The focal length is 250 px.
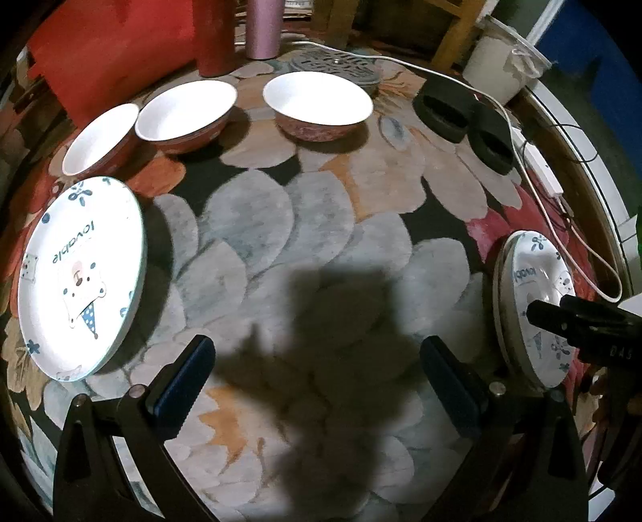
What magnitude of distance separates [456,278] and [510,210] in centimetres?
18.6

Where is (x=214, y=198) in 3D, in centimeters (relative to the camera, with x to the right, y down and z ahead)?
(-9.7, -6.3, 20.6)

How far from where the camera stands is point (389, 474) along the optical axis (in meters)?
0.148

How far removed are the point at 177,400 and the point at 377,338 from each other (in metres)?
0.155

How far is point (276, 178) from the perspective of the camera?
0.731 ft

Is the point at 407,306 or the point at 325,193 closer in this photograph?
the point at 407,306

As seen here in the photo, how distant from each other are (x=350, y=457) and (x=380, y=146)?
0.318 meters

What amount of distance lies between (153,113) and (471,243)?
38.2 cm

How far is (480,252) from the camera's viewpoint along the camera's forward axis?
9.47 inches

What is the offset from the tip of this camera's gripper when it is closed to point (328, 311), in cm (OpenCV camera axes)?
(0.6, 0.0, 5.9)

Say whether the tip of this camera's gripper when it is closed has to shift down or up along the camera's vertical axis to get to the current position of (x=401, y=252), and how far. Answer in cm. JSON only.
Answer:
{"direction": "up", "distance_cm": 4.8}

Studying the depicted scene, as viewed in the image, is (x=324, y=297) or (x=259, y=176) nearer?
(x=324, y=297)

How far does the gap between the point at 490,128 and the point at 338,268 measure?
360mm

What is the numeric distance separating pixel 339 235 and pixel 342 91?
17.7 cm

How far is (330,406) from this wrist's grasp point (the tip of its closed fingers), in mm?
78

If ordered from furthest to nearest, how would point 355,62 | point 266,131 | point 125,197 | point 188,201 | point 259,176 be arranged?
point 355,62 → point 266,131 → point 259,176 → point 188,201 → point 125,197

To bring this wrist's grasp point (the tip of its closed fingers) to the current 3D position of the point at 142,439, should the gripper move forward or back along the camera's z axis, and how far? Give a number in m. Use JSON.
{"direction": "back", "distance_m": 0.090}

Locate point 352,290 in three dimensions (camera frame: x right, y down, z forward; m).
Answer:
(0.025, 0.018, 0.199)

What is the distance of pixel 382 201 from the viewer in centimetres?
23.5

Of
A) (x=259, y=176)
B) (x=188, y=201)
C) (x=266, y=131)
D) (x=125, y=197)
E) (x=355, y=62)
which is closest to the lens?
(x=125, y=197)

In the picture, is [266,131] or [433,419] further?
[266,131]

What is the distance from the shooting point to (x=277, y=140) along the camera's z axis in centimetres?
24.1

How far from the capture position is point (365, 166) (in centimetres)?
24.8

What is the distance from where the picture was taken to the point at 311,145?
0.807ft

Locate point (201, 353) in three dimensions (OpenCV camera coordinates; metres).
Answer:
(-0.051, 0.037, 0.093)

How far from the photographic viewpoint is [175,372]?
74mm

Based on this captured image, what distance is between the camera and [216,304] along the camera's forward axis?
176 millimetres
